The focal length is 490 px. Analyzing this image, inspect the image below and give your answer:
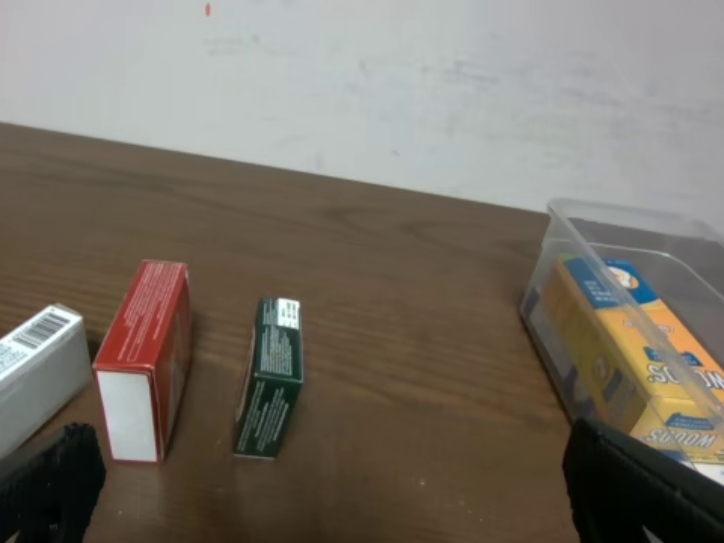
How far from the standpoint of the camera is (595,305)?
327 mm

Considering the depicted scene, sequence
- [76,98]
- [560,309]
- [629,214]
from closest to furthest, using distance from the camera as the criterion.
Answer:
[560,309], [629,214], [76,98]

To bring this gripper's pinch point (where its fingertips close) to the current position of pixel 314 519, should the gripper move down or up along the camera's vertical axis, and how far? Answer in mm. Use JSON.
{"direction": "down", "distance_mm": 92}

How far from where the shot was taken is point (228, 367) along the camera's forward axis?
31.9cm

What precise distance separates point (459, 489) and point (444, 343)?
0.409 feet

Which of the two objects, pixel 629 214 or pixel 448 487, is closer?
pixel 448 487

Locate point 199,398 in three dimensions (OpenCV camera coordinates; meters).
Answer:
(-0.100, 0.078, 0.292)

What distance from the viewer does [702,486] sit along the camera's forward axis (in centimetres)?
6.8

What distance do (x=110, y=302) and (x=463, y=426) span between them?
26.4cm

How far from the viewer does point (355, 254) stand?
46.6 centimetres

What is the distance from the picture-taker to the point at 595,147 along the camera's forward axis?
1.875 ft

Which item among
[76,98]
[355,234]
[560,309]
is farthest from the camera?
[76,98]

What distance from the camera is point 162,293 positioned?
256mm

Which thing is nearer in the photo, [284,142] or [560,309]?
[560,309]

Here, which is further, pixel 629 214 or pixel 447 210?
pixel 447 210

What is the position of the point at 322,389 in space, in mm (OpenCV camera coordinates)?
(-27, 77, 319)

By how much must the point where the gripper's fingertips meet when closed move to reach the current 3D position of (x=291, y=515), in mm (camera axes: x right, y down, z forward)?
(-27, 90, 150)

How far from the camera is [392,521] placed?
253mm

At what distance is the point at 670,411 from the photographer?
25.4cm

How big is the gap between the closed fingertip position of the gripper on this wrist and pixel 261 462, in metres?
0.191

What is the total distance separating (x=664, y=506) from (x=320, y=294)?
344 millimetres

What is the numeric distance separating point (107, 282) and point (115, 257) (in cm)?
3.7

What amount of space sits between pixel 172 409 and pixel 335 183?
389mm

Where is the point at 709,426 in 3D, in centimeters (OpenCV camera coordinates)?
(15.9, 7.1, 23.7)

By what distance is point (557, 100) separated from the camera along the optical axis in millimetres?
545

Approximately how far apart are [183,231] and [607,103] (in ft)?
1.517

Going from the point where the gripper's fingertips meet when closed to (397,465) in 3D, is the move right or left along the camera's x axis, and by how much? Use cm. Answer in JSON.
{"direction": "right", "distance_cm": 2.8}
